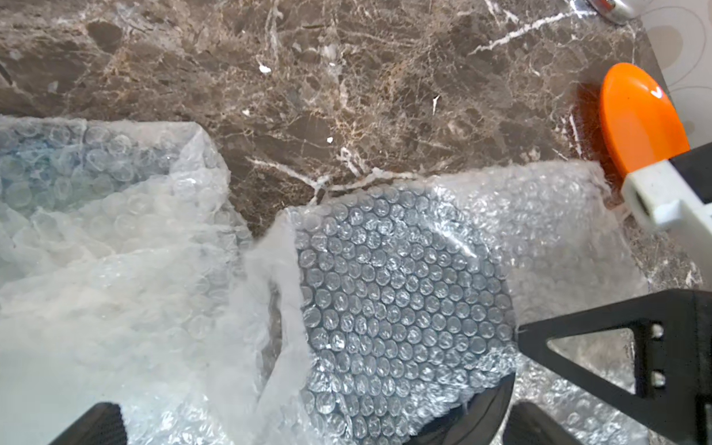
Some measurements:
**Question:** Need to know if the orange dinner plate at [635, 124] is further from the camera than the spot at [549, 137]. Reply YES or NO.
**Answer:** YES.

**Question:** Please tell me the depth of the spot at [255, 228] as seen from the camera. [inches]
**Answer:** Around 8.1 in.

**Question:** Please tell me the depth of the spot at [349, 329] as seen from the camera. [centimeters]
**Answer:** Around 19.9 cm.

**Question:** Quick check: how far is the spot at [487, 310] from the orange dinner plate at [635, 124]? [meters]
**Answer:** Around 0.319 m.

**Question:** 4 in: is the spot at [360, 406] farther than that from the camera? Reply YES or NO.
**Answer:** YES.

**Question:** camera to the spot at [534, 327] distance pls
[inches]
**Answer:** Around 9.4 in.

